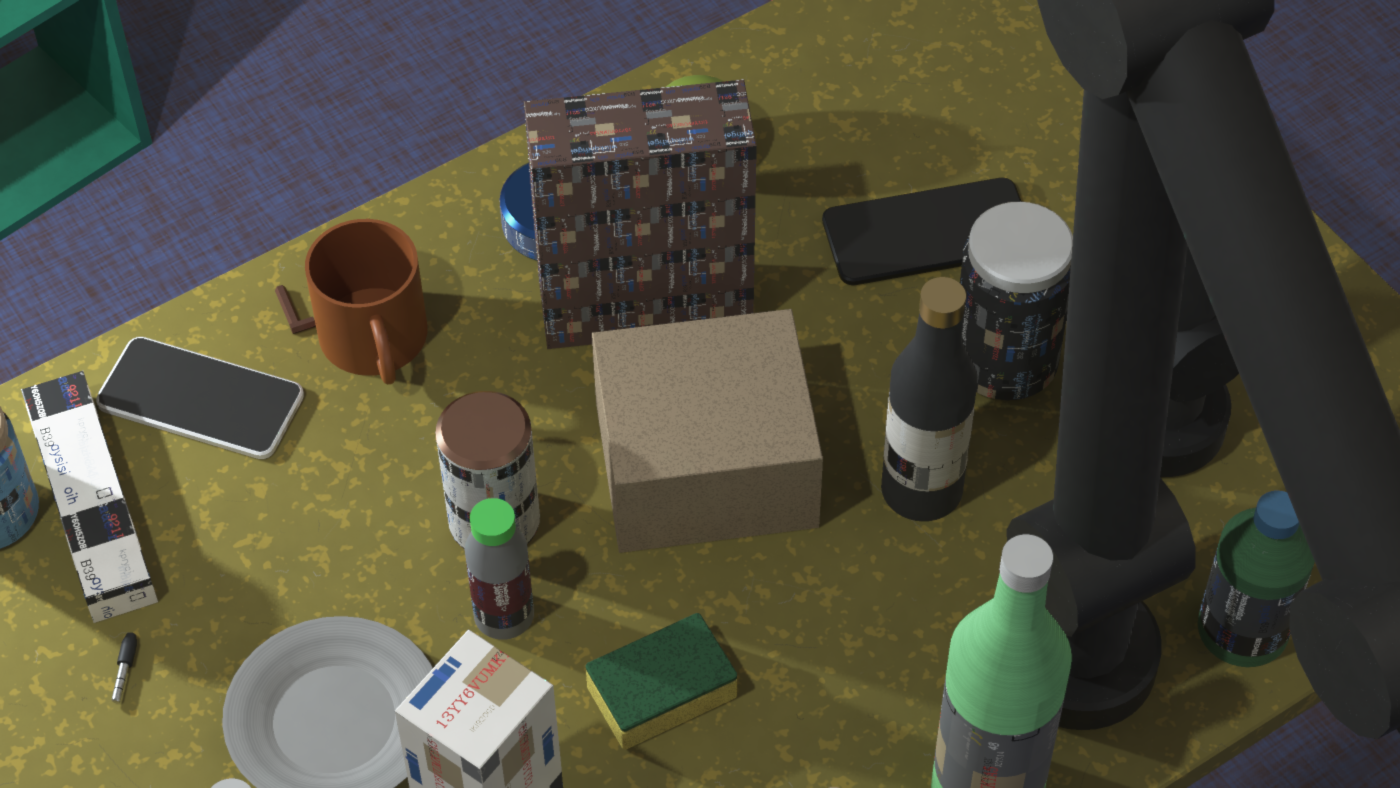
[request] Compute the depth of the mug @ x=365, y=278 in camera coordinates. Answer in m.
[reply] 2.11
[request] Compute the depth of the can @ x=487, y=460 in camera coordinates. Answer in m.
[reply] 1.88
[request] Compute the depth of the sponge @ x=661, y=680 in camera coordinates. Answer in m.
[reply] 1.89
[request] Compute the depth of the point at x=900, y=114 in camera coordinates. Answer in m.
[reply] 2.22
